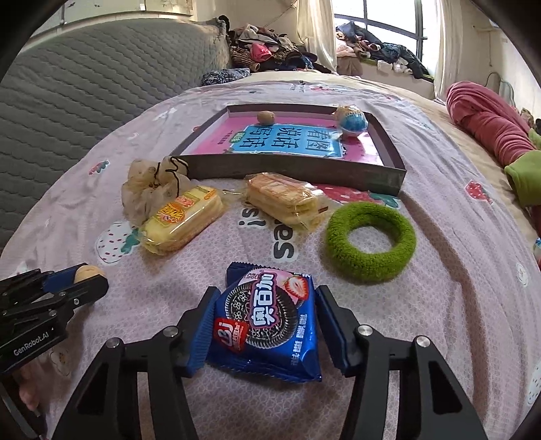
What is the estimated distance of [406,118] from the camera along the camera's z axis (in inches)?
15.51

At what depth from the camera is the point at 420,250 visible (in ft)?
0.48

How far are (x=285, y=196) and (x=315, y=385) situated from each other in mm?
136

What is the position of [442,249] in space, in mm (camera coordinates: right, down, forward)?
(157, 12, 139)

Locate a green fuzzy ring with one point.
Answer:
[370,242]

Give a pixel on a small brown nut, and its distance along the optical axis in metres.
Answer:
(266, 117), 0.330 metres

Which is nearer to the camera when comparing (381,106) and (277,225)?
(277,225)

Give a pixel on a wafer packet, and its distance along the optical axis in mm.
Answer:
(287, 201), 162 mm

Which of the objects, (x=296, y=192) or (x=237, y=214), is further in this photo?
(x=237, y=214)

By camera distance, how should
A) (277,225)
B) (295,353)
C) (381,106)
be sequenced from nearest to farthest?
1. (295,353)
2. (277,225)
3. (381,106)

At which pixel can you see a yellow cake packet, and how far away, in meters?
(184, 220), 0.162 meters

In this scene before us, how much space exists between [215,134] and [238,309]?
1.108ft

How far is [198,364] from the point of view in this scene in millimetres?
68

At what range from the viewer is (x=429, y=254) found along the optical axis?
142mm

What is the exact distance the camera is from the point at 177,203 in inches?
6.91

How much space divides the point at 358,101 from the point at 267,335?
1.973 ft

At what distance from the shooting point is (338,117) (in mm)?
286

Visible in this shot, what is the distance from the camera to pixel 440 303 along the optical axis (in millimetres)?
110

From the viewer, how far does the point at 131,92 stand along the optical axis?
0.54 metres

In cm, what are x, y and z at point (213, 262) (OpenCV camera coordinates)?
(-4.3, 2.0, 15.8)

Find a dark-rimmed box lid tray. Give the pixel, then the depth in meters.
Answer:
(298, 169), 0.221 meters

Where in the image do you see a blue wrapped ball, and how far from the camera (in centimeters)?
(353, 121), 26.5 centimeters

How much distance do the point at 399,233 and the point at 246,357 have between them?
5.56 inches
